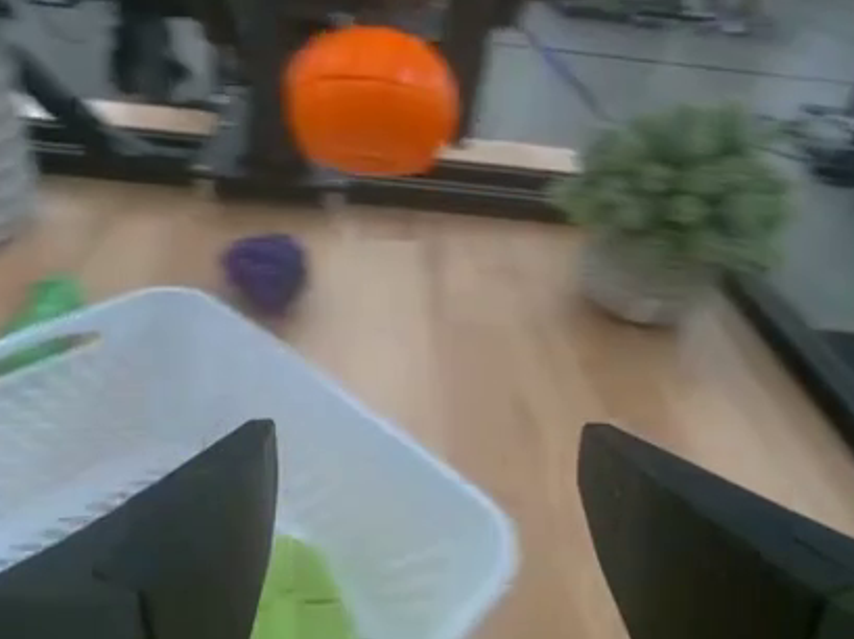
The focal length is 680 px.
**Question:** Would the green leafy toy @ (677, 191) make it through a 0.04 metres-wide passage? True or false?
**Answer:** False.

